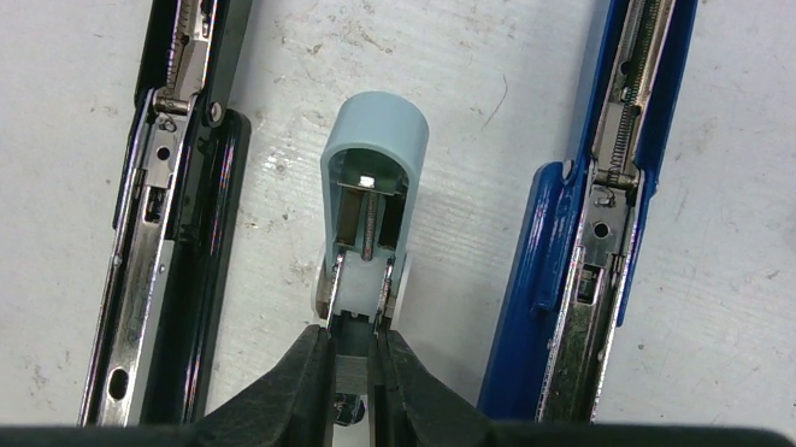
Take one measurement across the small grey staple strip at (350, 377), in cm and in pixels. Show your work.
Physical size ≈ 1.2 cm
Edges: (350, 394), (351, 355)
Size in the image = √((351 − 350)² + (394 − 355)²) = 39 px
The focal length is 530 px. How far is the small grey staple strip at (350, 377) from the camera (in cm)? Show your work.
Distance = focal length × physical size ÷ size in the image = 530 × 1.2 ÷ 39 = 16.3 cm
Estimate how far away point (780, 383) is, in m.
0.17
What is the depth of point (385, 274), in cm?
15.6
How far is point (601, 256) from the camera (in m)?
0.15
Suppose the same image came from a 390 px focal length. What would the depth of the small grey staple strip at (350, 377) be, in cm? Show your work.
Distance = focal length × physical size ÷ size in the image = 390 × 1.2 ÷ 39 = 12.0 cm
